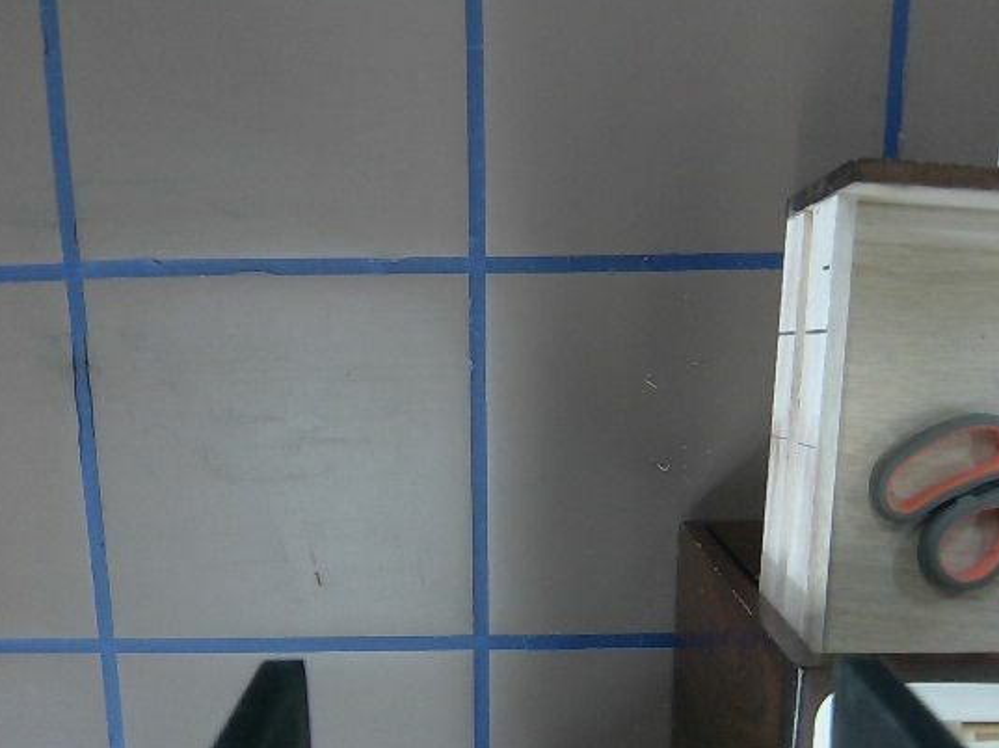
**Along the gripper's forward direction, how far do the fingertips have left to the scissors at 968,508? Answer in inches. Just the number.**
9.6

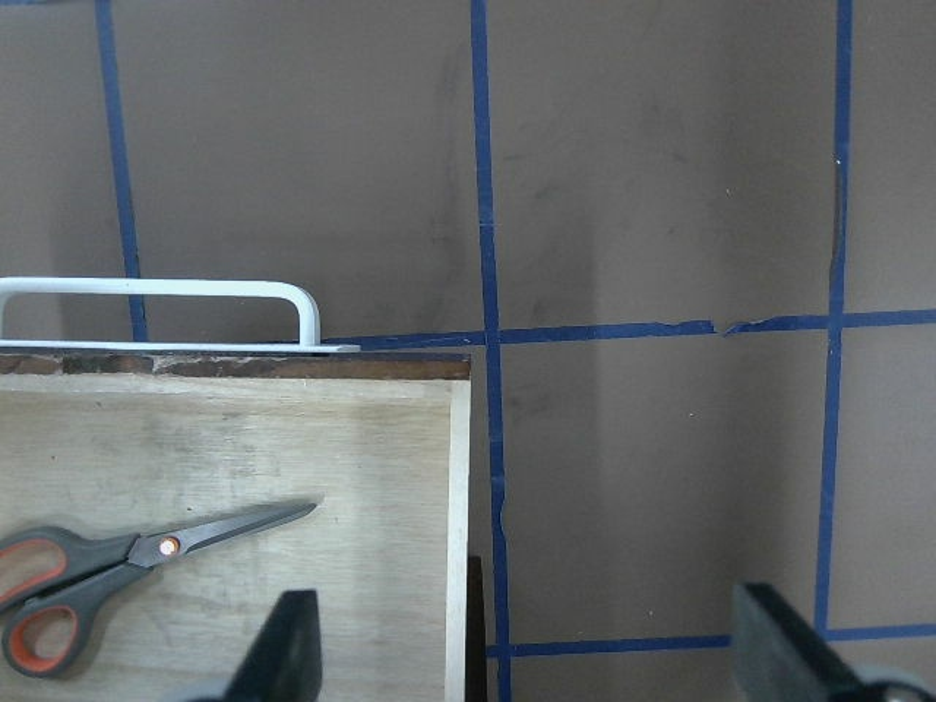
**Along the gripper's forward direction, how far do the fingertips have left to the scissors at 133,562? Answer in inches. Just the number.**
7.4

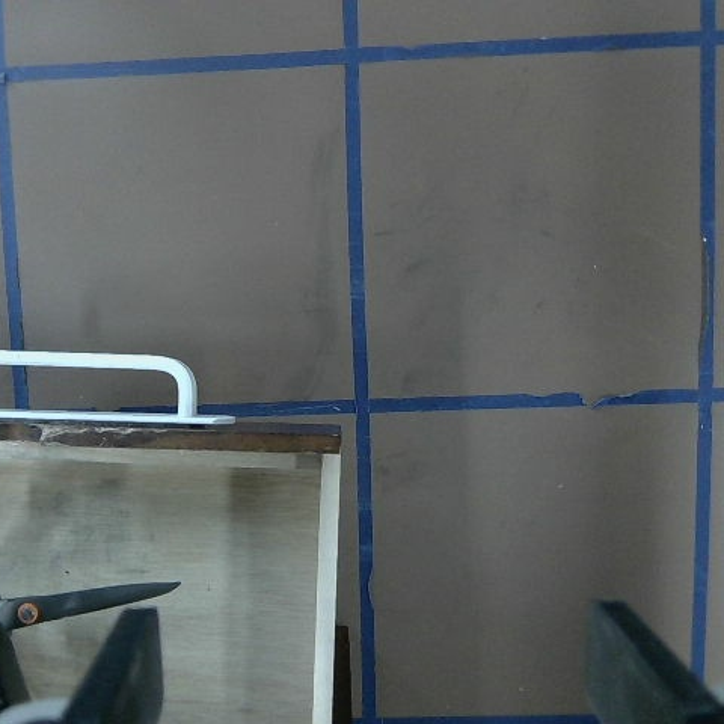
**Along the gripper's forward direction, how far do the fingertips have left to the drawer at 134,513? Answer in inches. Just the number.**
8.6

